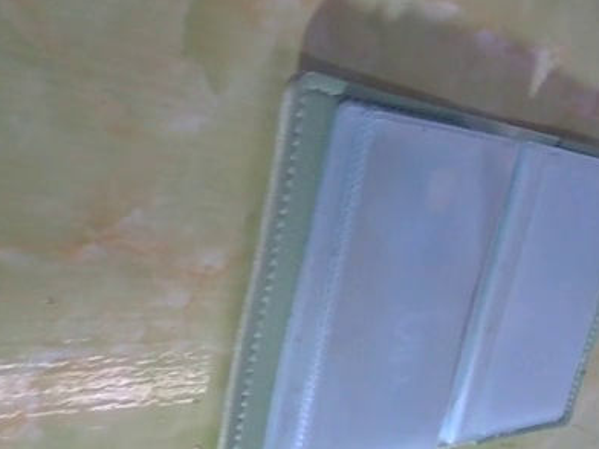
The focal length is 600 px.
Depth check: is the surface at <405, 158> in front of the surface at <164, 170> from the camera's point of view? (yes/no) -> no
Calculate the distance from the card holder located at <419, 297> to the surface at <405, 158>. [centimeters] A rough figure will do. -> 4
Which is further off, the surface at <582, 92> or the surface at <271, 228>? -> surface at <582, 92>
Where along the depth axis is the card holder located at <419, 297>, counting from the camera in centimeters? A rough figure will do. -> 16
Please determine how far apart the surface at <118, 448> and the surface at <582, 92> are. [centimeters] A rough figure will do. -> 17
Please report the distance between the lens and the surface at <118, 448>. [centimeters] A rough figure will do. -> 13
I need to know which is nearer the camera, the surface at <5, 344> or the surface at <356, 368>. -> surface at <5, 344>
